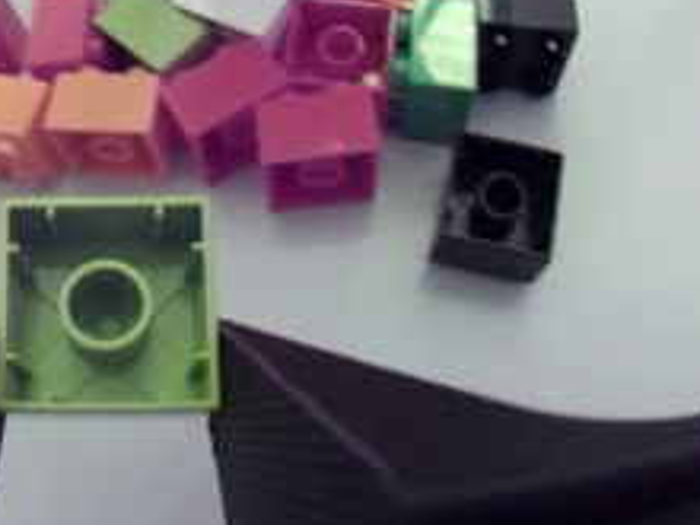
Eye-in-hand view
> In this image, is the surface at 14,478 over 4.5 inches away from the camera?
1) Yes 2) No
1
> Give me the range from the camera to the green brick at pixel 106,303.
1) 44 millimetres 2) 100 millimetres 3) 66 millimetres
2
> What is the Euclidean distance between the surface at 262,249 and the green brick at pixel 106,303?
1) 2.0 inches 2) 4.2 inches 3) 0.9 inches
2
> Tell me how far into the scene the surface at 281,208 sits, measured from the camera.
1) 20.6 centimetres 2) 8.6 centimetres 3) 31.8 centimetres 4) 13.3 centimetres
1
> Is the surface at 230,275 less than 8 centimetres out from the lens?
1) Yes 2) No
2
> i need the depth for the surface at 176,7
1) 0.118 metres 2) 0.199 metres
2
